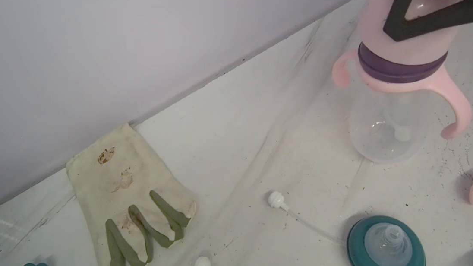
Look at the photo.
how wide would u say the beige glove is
13.7 centimeters
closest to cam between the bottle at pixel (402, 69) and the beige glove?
the bottle
